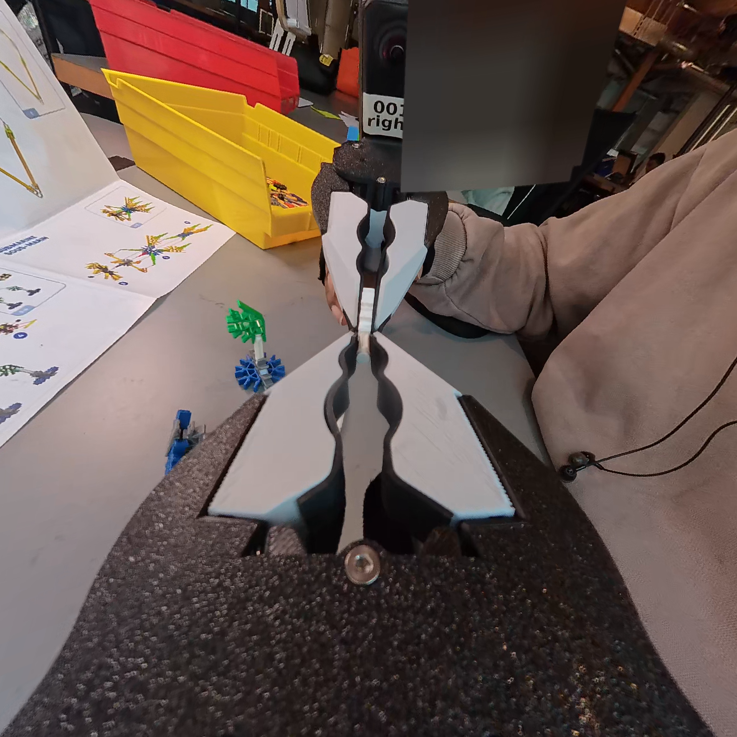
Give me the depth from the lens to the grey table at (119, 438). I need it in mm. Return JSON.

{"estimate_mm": 187}

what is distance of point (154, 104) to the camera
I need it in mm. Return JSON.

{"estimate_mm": 356}

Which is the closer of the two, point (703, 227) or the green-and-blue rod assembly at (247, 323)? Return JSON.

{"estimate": "green-and-blue rod assembly at (247, 323)"}

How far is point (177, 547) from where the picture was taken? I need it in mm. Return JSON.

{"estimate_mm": 58}

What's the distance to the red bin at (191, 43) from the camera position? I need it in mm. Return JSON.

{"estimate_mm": 493}

